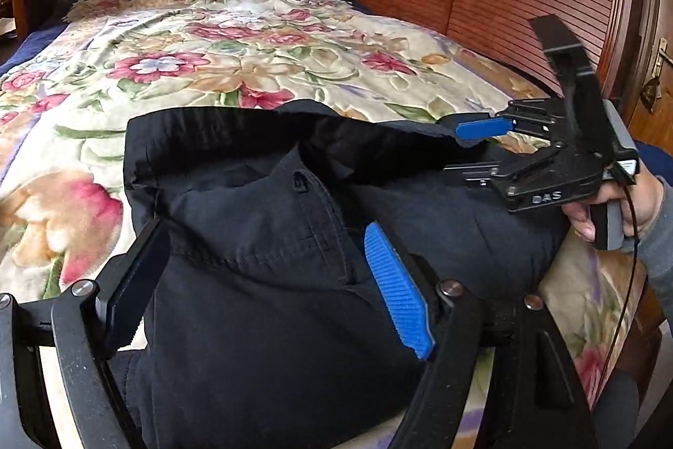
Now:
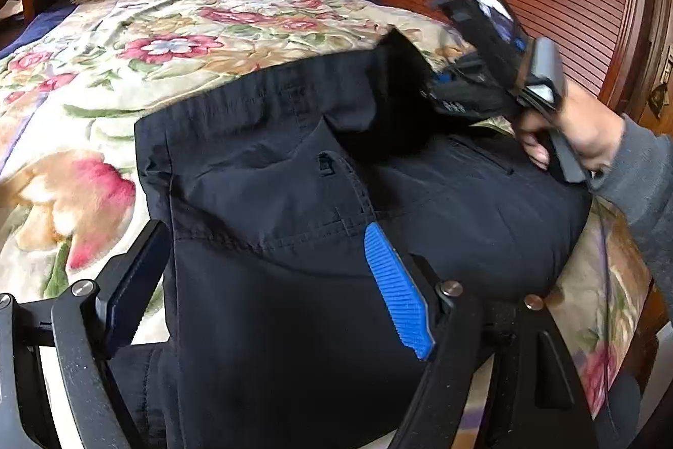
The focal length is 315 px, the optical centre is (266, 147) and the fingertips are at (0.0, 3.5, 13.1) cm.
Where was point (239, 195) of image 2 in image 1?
[219, 213]
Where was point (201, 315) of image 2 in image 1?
[178, 324]
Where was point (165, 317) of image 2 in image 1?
[144, 326]
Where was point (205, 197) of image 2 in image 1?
[187, 214]
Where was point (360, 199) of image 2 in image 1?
[330, 216]
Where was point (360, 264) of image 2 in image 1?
[333, 277]
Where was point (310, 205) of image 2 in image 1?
[286, 221]
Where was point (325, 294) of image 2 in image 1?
[293, 308]
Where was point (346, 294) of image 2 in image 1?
[317, 306]
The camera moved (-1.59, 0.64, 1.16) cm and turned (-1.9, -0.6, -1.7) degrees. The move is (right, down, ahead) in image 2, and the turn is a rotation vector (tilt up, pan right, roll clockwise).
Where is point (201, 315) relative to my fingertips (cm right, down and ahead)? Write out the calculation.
Same point in image 1: (178, 324)
Lens distortion: too large to triangulate
Estimated depth ~ 12.9 cm
Right of the camera ~ -3.0 cm
Down from the camera ~ 7.8 cm
From the fingertips = (right, down, depth) - fingertips = (-3.0, 7.8, 12.9) - (0.0, 3.5, 13.1) = (-3.0, 4.3, -0.2) cm
Is that point where the fingertips would close? no
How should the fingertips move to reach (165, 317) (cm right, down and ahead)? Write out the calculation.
Same point in image 1: (144, 326)
Lens distortion: too large to triangulate
Estimated depth ~ 16.2 cm
Right of the camera ~ -6.1 cm
Down from the camera ~ 10.2 cm
From the fingertips = (right, down, depth) - fingertips = (-6.1, 10.2, 16.2) - (0.0, 3.5, 13.1) = (-6.1, 6.7, 3.1) cm
Is that point where the fingertips would close? no
